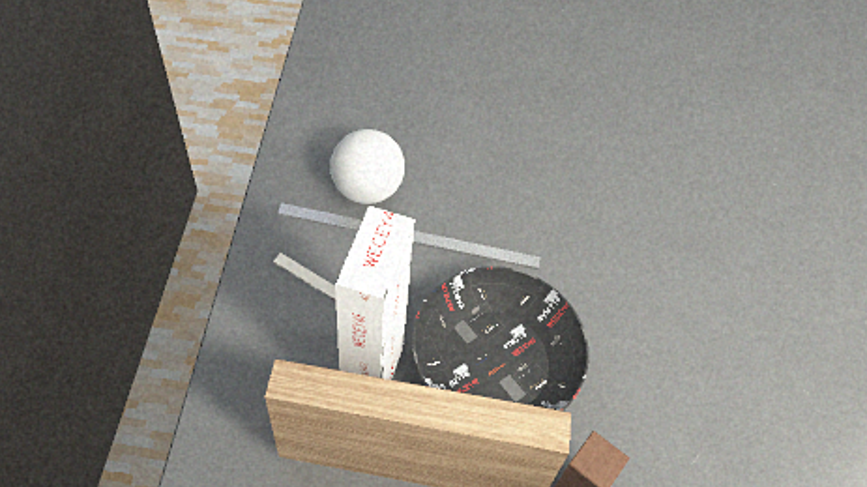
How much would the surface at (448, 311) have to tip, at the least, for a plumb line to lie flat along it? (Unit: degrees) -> 41 deg
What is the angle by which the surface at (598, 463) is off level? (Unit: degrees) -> 0 deg
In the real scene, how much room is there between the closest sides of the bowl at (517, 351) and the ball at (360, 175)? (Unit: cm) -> 10.0 cm
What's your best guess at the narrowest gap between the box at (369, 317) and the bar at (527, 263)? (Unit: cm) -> 9.6 cm
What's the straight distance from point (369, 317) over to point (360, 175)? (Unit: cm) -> 21.7 cm
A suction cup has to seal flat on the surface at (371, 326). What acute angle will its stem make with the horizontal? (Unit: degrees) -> 0 deg
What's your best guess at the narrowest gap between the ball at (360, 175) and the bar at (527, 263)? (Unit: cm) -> 1.5 cm
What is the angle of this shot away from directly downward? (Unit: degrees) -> 32 deg
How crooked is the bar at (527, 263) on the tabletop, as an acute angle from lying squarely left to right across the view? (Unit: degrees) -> 11 deg
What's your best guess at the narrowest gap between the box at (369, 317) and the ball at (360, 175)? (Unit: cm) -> 11.6 cm
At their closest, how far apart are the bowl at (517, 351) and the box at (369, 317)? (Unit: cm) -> 0.7 cm
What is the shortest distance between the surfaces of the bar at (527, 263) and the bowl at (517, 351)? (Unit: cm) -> 4.0 cm
